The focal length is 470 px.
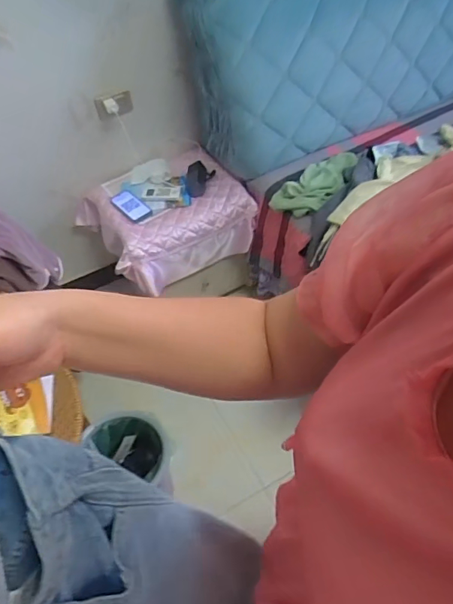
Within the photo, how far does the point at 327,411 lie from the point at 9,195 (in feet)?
4.95

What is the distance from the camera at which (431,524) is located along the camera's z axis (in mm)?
223

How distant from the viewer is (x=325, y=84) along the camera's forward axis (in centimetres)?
140.1

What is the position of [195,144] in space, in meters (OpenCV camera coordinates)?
(-0.117, -0.586, 1.734)

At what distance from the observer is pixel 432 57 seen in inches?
59.68

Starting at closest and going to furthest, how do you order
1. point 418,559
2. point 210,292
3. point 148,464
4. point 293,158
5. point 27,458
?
point 418,559 < point 27,458 < point 148,464 < point 293,158 < point 210,292

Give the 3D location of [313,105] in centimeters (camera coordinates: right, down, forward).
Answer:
(26.6, -59.9, 142.7)

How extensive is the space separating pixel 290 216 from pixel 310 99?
358 millimetres

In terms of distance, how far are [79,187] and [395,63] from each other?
3.641 ft

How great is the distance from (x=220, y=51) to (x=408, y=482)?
1286 millimetres

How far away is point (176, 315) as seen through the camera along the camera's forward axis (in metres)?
0.40

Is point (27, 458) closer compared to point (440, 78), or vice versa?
point (27, 458)

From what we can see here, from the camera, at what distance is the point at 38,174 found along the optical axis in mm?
1534

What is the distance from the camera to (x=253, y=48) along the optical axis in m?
1.27

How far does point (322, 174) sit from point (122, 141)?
69.9 centimetres

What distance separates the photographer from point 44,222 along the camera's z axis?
64.10 inches

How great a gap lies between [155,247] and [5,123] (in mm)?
578

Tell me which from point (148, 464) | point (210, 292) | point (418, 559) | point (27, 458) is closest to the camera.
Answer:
point (418, 559)

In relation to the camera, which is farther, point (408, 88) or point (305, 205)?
point (408, 88)

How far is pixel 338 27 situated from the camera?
1326 mm

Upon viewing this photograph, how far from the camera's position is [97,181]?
165.6 cm

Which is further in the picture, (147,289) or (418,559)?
(147,289)

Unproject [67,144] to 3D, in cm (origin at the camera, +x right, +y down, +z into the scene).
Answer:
(-51.0, -50.6, 149.8)
